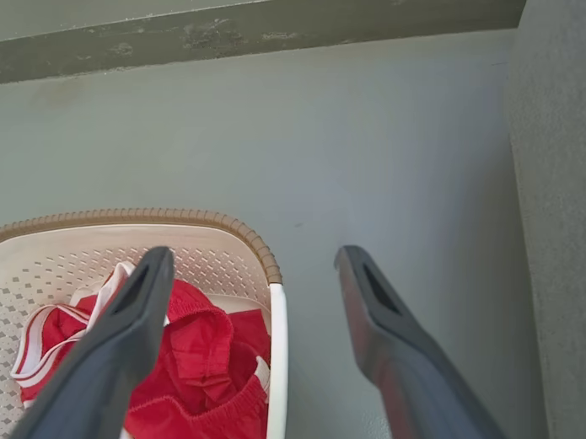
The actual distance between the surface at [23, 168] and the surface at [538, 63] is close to 0.600 m.
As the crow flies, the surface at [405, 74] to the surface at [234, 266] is 0.340 m.
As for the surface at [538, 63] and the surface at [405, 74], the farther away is the surface at [405, 74].
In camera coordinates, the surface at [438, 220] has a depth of 0.430 m.
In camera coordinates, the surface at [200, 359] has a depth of 0.309 m.
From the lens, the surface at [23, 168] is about 0.544 m away.
